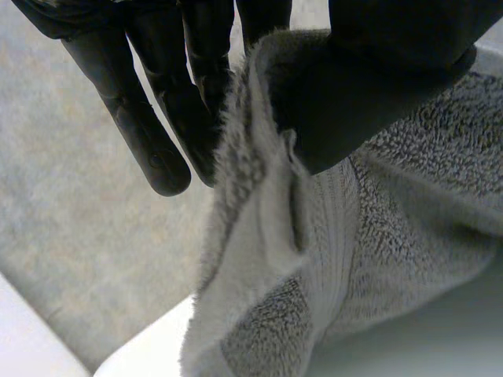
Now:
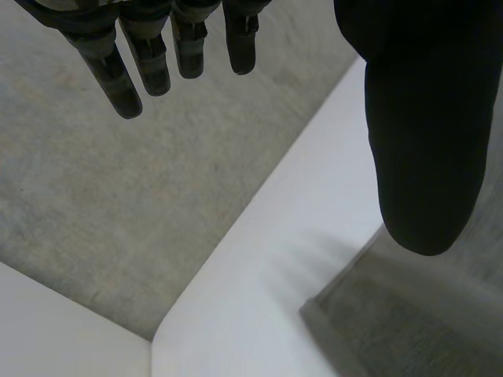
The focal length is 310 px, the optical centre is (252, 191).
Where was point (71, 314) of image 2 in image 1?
[27, 324]
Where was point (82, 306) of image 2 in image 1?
[40, 318]
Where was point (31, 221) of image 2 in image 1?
[27, 224]
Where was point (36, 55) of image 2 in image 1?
[92, 87]
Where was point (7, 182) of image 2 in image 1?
[22, 183]
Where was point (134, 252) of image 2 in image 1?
[108, 280]
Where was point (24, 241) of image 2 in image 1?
[13, 240]
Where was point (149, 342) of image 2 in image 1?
[91, 373]
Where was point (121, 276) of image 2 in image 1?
[88, 299]
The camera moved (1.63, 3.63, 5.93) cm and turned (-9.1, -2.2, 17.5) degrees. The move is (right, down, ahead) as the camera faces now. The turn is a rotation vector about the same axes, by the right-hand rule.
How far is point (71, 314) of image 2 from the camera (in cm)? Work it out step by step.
In image 1: (27, 324)
Lens distortion: small
With the camera's turn undone = (27, 324) rotated by (9.1, 2.2, -17.5) degrees = (97, 320)
Disparity in x = 97 - 71 = 26 px
Pixels from centre = 97 - 252 = -155 px
Depth = (focal length × move right - pixels from centre × move ahead) / disparity = (310 × 1.63 - (-155) × 5.93) / 26 = (505.3 - (-919.15)) / 26 = 1424.45 / 26 = 54.8 cm
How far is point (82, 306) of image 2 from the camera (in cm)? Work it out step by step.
In image 1: (40, 318)
Lens distortion: small
With the camera's turn undone = (40, 318) rotated by (9.1, 2.2, -17.5) degrees = (106, 312)
Disparity in x = 106 - 82 = 24 px
Pixels from centre = 106 - 252 = -146 px
Depth = (focal length × move right - pixels from centre × move ahead) / disparity = (310 × 1.63 - (-146) × 5.93) / 24 = (505.3 - (-865.78)) / 24 = 1371.08 / 24 = 57.1 cm
